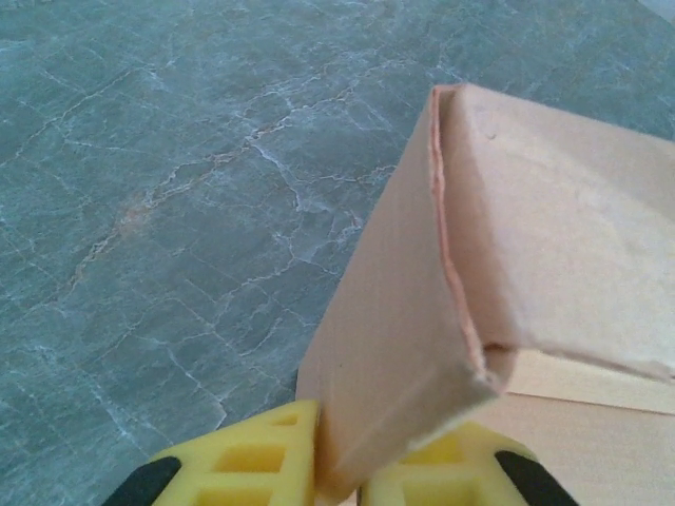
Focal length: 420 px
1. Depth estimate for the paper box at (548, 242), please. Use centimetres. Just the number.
4.8
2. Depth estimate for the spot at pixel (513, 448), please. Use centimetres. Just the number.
6.3
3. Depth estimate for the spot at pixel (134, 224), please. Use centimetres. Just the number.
14.6
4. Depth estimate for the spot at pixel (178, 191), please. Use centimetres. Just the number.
15.8
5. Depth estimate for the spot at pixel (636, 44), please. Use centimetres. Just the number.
37.1
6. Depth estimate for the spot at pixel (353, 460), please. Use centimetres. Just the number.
6.2
